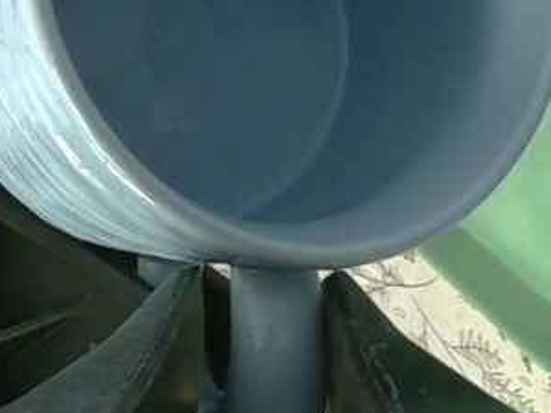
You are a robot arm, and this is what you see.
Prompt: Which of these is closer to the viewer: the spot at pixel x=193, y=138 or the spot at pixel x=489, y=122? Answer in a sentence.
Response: Comparing the spot at pixel x=193, y=138 and the spot at pixel x=489, y=122, the smaller distance from the camera belongs to the spot at pixel x=489, y=122.

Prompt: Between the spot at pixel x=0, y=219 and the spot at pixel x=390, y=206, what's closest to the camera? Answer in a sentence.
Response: Looking at the spot at pixel x=0, y=219 and the spot at pixel x=390, y=206, the camera sits closer to the spot at pixel x=390, y=206.

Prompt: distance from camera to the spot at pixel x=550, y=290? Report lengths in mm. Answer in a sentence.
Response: In this image, the depth of the spot at pixel x=550, y=290 is roughly 278 mm.

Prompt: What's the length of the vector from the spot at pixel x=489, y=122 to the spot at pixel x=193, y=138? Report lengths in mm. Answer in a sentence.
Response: In the real scene, the spot at pixel x=489, y=122 and the spot at pixel x=193, y=138 are separated by 56 mm, point to point.

